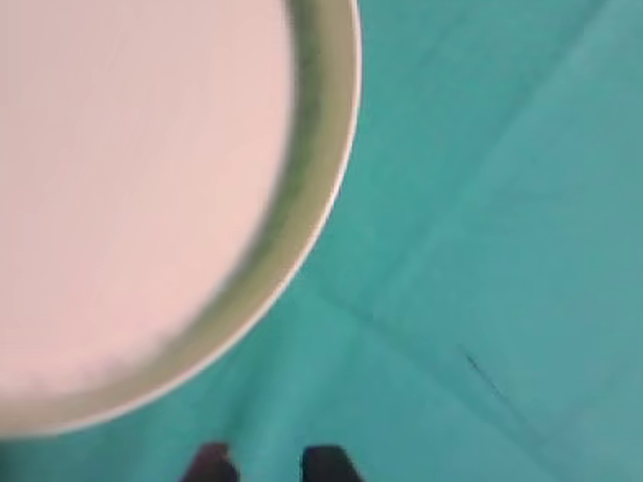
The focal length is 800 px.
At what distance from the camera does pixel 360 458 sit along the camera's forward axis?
0.236m

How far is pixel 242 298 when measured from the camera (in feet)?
0.761

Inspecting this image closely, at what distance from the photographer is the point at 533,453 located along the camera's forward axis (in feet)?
0.794

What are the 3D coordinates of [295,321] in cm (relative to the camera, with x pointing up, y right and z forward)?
(-2.4, -0.8, 23.8)

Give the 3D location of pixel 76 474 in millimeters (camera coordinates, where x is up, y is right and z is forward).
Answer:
(-67, -71, 228)

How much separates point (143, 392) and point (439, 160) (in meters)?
0.114

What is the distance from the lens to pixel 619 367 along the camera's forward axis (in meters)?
0.248

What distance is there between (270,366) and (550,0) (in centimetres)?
14.5

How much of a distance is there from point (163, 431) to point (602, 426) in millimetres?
129

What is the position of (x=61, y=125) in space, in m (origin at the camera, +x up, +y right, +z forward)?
(0.035, -0.078, 0.240)

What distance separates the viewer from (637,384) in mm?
247

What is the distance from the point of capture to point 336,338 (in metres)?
0.240

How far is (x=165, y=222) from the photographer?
23.7 cm

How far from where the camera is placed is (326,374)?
0.238 meters

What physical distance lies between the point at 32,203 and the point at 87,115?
3.1 centimetres

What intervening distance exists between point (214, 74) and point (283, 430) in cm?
10.8

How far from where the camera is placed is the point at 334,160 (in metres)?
0.239

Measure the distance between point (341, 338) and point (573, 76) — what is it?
0.110 m
